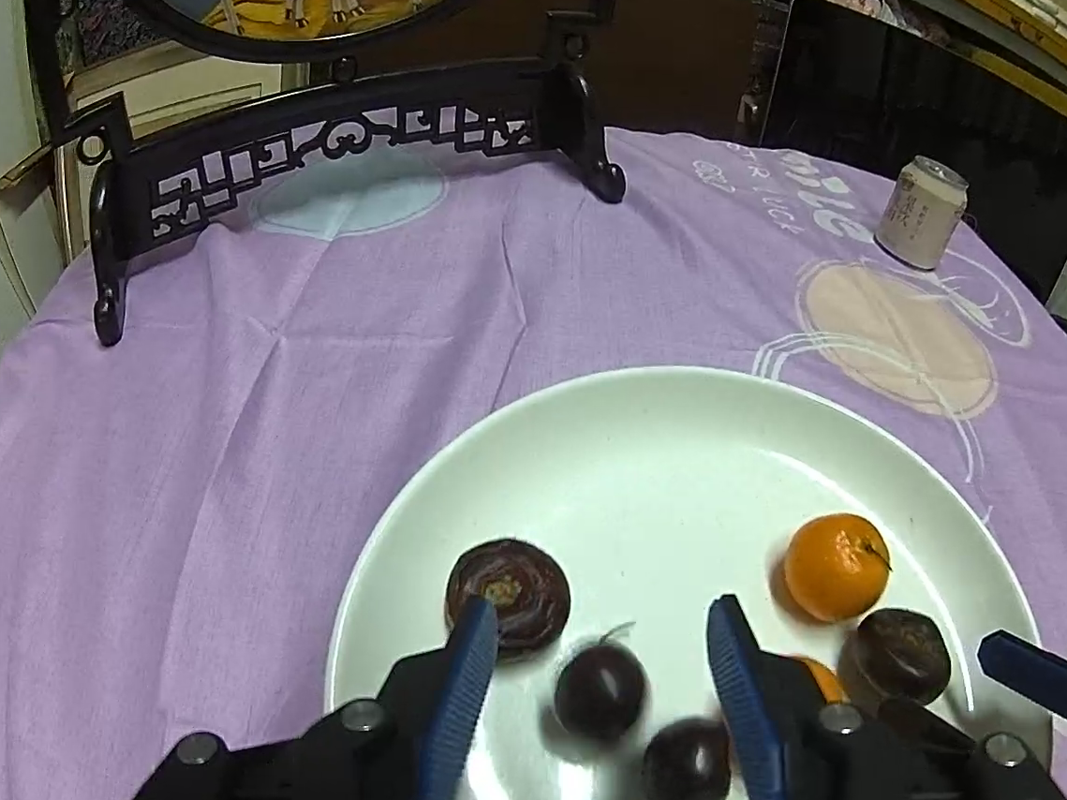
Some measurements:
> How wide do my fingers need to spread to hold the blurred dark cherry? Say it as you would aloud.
Three centimetres.
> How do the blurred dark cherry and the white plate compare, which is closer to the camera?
The blurred dark cherry.
